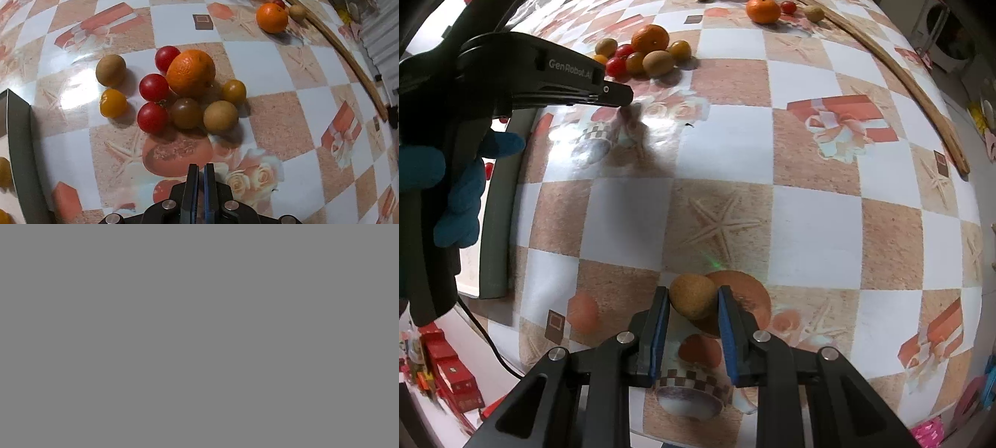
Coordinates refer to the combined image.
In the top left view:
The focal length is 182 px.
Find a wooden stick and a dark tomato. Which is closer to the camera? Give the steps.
Wooden stick: at (334, 39), depth ≈ 20.8 cm
Dark tomato: at (187, 112), depth ≈ 12.4 cm
Comparison: 12.4 < 20.8
Answer: dark tomato
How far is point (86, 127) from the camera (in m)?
0.124
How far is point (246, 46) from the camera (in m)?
0.175
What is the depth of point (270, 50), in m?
0.181
